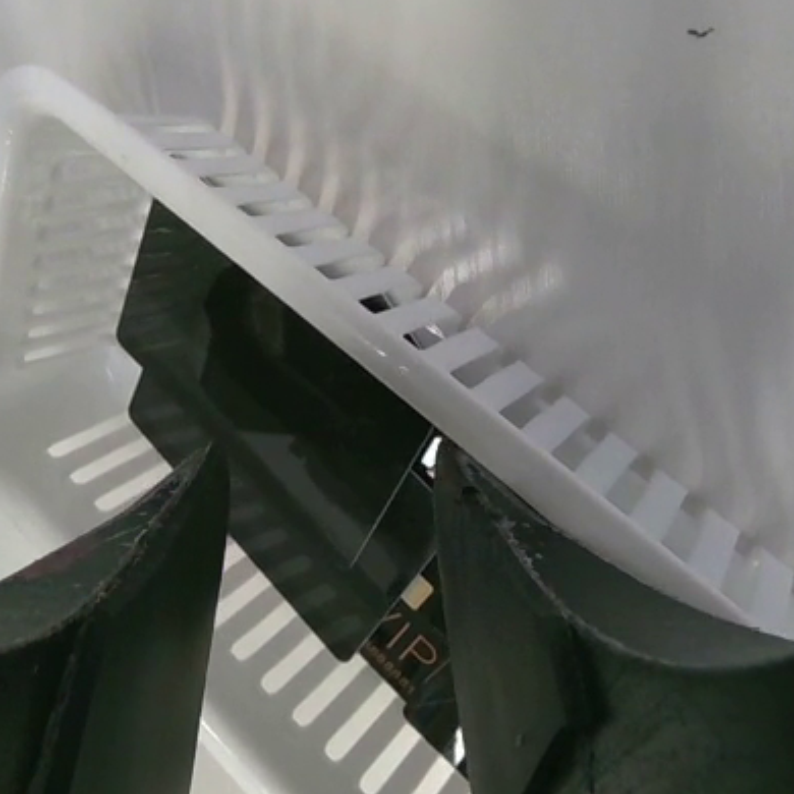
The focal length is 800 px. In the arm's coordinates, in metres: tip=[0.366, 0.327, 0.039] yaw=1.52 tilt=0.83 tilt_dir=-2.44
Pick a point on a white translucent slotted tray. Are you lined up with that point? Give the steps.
White translucent slotted tray: at (64, 176)
Going straight down, the gripper lands at: (359, 449)
Error right in the picture ≈ -0.064 m
Error up in the picture ≈ 0.050 m
Picture right, in the arm's axes = (cos(yaw), sin(yaw)) = (cos(1.52), sin(1.52)) = (0.051, 0.999)
Picture up, in the arm's axes = (-sin(yaw), cos(yaw)) = (-0.999, 0.051)
Move = error right × picture right + error up × picture up = -0.064 × (0.051, 0.999) + 0.050 × (-0.999, 0.051) = (-0.053, -0.061) m
Target = tip + move = (0.366, 0.327) + (-0.053, -0.061) = (0.313, 0.266) m
Length of the move = √((-0.053)² + (-0.061)²) = 0.081 m
Lined up (within 0.02 m)? 0.081 ≥ 0.02, so no
